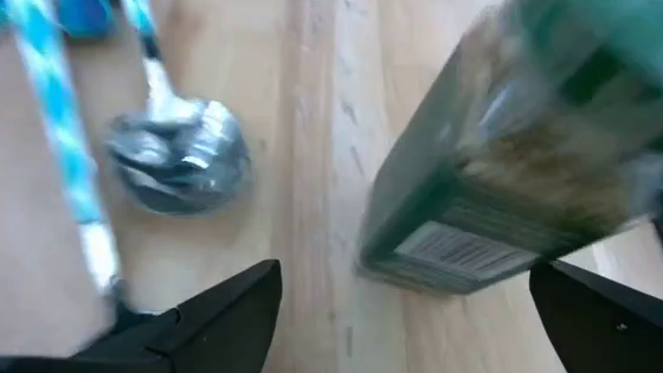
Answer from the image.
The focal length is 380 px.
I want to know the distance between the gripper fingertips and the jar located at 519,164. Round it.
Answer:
~5 centimeters.
